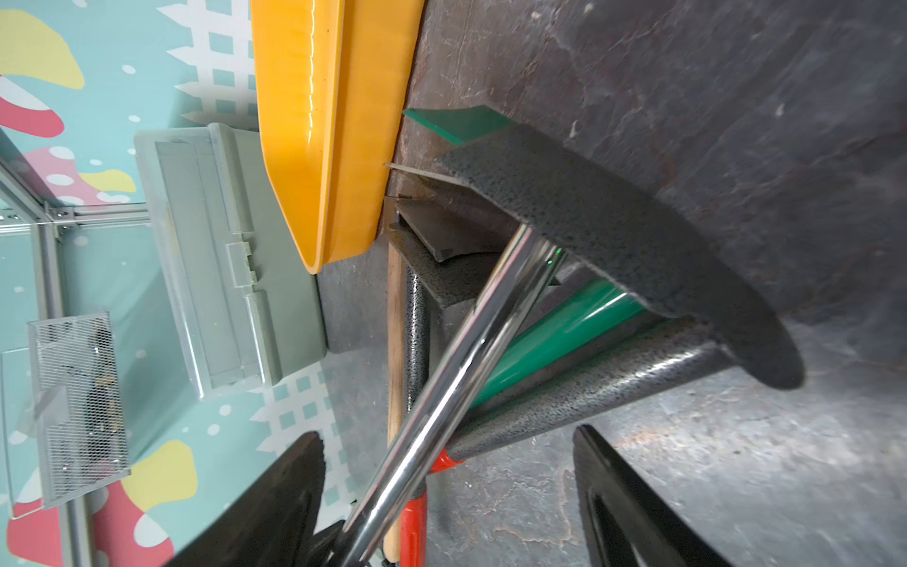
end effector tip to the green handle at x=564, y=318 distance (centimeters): 9
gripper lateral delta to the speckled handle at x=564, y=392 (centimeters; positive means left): -6
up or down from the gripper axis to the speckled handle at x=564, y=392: down
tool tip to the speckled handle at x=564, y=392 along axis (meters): 0.05
